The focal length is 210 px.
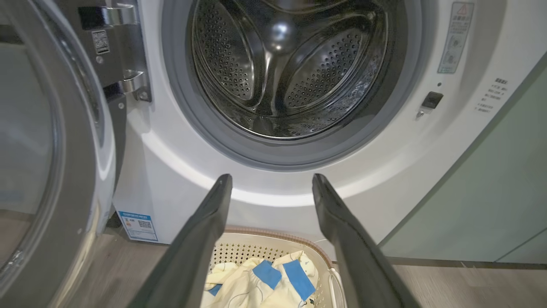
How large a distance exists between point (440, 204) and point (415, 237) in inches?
4.83

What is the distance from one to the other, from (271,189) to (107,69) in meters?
0.30

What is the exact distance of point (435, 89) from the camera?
0.28 m

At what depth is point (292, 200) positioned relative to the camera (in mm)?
410

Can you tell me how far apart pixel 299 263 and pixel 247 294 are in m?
0.11

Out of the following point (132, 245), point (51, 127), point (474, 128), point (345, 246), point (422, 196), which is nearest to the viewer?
point (345, 246)

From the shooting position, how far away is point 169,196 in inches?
15.66

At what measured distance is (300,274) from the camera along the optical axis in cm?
37.7

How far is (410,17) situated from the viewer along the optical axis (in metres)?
0.23

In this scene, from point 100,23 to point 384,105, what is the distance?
349mm

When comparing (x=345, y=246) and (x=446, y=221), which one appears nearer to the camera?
(x=345, y=246)

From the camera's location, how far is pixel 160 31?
24.0 cm

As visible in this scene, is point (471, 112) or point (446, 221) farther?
point (446, 221)

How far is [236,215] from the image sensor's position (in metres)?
0.43

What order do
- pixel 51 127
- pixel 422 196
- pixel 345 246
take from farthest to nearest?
1. pixel 422 196
2. pixel 51 127
3. pixel 345 246

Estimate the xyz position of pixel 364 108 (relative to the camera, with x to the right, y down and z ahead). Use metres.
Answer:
(0.149, -0.067, 0.334)

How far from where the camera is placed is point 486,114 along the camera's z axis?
0.28 m

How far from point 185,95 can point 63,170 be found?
6.27 inches

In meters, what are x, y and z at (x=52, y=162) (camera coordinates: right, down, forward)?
(-0.203, 0.011, 0.184)

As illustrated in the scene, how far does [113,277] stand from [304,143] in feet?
1.75

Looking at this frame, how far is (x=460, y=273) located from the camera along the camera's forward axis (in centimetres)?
62.5

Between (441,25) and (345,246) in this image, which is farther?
(441,25)

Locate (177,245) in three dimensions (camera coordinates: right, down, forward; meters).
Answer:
(-0.030, 0.031, 0.067)
